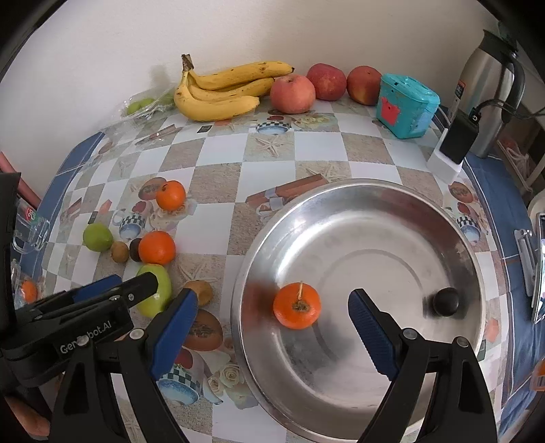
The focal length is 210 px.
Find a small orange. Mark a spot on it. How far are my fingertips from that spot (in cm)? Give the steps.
Where the fingertips would meet: at (273, 291), depth ≈ 12.9 cm
Small orange: at (296, 305), depth ≈ 14.1 cm
Ahead = object depth − fingertip depth = 14.1 − 12.9 = 1.2 cm
Right of the fingertips ≈ 1.6 cm
Down from the fingertips ≈ 1.4 cm
Straight-line distance = √(ahead² + right² + down²) = √(1.2² + 1.6² + 1.4²) = 2.4 cm
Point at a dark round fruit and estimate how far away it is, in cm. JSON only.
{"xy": [133, 248], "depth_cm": 19.7}
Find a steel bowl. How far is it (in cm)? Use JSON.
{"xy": [375, 235], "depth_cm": 18.8}
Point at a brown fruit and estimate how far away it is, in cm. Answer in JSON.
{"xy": [201, 288], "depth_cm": 16.8}
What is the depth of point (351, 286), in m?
0.173
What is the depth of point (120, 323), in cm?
8.0
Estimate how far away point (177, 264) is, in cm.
20.1
